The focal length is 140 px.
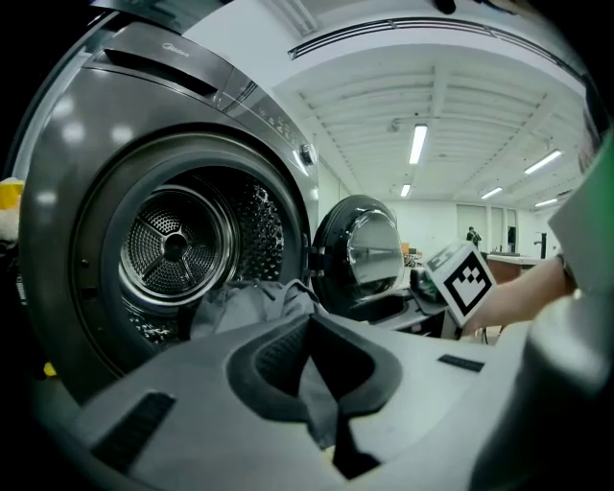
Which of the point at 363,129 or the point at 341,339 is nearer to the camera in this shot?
the point at 341,339

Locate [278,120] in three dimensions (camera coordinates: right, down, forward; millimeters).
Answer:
(-58, -268, 253)

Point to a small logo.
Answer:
(176, 49)

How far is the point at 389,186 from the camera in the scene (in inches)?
172.62

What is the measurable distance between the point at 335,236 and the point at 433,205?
19.903ft

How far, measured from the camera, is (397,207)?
481.1cm

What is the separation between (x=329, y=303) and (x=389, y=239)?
332mm

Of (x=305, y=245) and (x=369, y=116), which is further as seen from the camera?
(x=369, y=116)

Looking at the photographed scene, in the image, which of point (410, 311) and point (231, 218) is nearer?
point (410, 311)

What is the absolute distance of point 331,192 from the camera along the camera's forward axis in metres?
3.294

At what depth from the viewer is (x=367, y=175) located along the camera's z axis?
390.3 cm

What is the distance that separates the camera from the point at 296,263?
403 millimetres

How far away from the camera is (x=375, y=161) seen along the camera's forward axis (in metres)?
3.123

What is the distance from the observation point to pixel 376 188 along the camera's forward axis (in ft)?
15.575

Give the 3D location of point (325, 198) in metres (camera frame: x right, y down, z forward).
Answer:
(0.429, -0.980, 3.010)

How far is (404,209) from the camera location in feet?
15.422

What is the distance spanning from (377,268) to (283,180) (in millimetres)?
403

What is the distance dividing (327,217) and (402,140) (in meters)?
3.177
